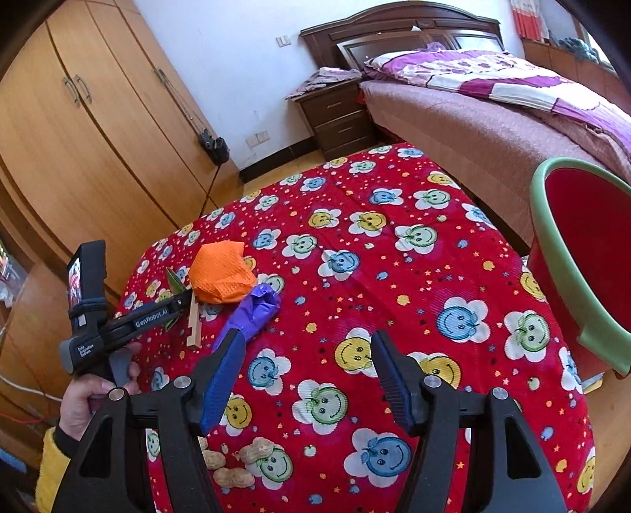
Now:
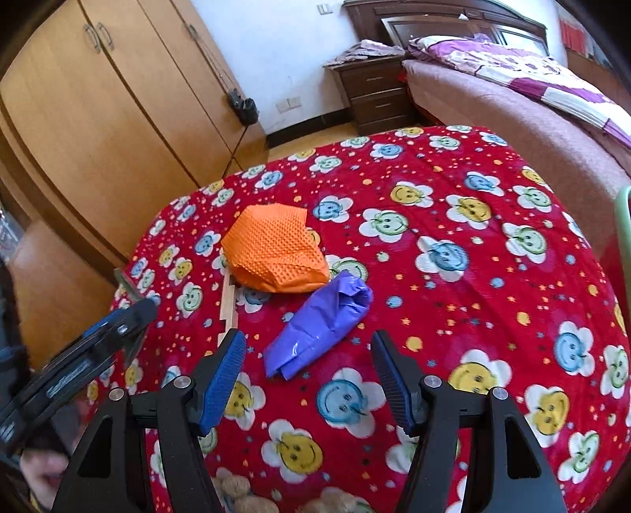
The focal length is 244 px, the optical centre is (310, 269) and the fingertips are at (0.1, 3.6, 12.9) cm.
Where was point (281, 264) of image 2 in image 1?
[223, 283]
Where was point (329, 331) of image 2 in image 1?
[250, 323]
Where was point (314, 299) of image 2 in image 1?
[241, 303]
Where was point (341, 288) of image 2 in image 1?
[253, 292]
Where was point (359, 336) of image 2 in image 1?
[274, 326]
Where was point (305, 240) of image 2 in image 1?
[239, 265]
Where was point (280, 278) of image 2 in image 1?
[223, 292]
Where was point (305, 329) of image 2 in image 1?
[236, 323]
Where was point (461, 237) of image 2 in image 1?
[356, 245]
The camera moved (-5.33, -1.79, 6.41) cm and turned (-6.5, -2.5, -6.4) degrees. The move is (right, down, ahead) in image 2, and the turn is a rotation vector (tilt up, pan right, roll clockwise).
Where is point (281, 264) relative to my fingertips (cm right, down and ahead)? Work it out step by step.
Match in image 1: (223, 283)
Lens distortion: too large to triangulate
Depth ≈ 16.3 cm
Right of the camera = (x − centre x) × depth / focal length = (281 − 310) × 16.3 / 244 = -1.9 cm
Down from the camera = (y − centre y) × depth / focal length = (264 − 269) × 16.3 / 244 = -0.3 cm
From the fingertips = (right, down, depth) − fingertips = (-1.9, -0.3, 16.3) − (0.1, 3.6, 12.9) = (-2.0, -3.9, 3.4) cm
Between the fingers? no
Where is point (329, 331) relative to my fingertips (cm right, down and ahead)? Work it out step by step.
Match in image 1: (250, 323)
Lens distortion: small
Without the rotation = (250, 323) rotated by (6.5, 2.5, 6.4) degrees = (258, 288)
Disparity in x = 258 − 329 = -71 px
Pixels from centre = 258 − 310 = -52 px
Depth = (focal length × move right − pixels from centre × move ahead) / disparity = (244 × (-5.33) − (-52) × 6.41) / (-71) = (-1300.52 − (-333.32)) / (-71) = -967.2 / (-71) = 13.6 cm
Right of the camera = (x − centre x) × depth / focal length = (329 − 310) × 13.6 / 244 = 1.1 cm
Down from the camera = (y − centre y) × depth / focal length = (331 − 269) × 13.6 / 244 = 3.5 cm
From the fingertips = (right, down, depth) − fingertips = (1.1, 3.5, 13.6) − (0.1, 3.6, 12.9) = (1.0, -0.1, 0.7) cm
Between the fingers? maybe
